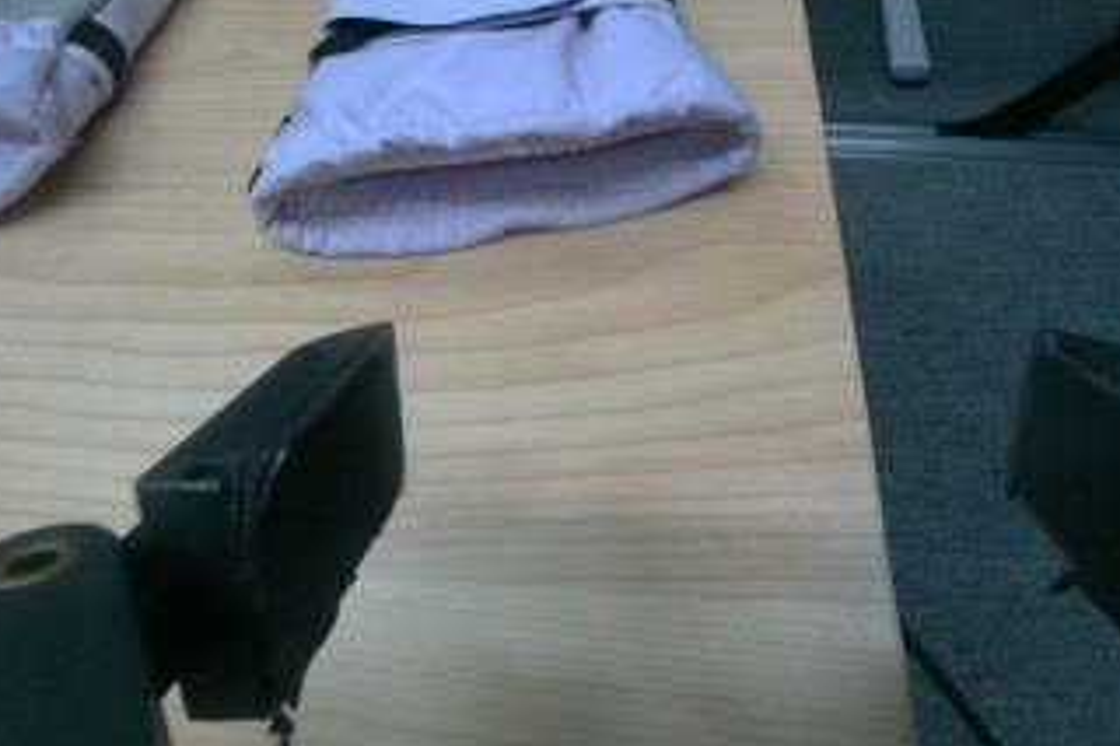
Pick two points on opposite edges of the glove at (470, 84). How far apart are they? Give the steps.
Actual span: about 10.4 cm
Opposite edges: (306, 84), (729, 84)
Apparent span = 729 - 306 = 423 px
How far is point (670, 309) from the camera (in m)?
0.17
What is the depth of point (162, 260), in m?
0.19
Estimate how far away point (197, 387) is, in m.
0.16
